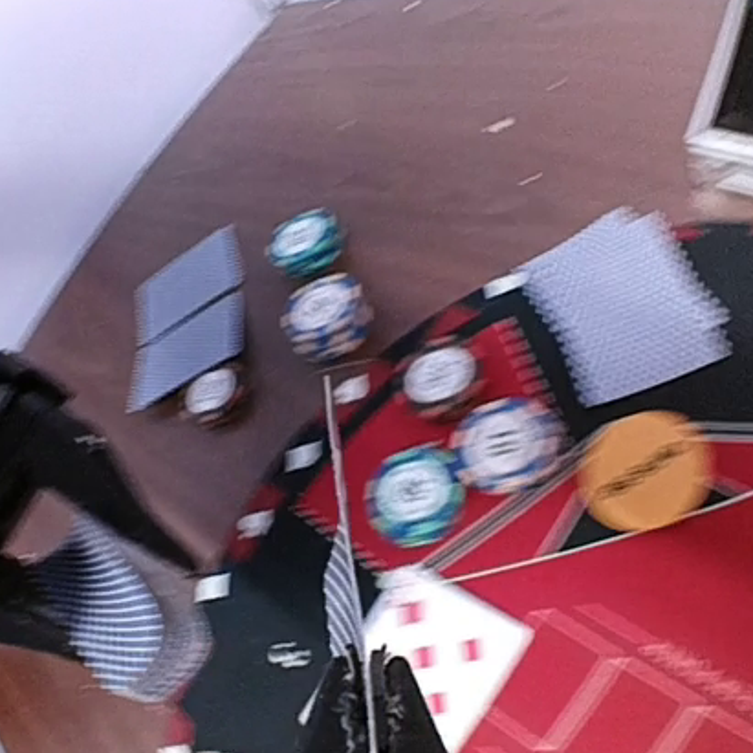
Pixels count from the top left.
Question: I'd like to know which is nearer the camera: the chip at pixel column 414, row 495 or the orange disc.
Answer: The orange disc

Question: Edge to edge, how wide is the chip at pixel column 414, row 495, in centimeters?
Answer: 4.1 centimetres

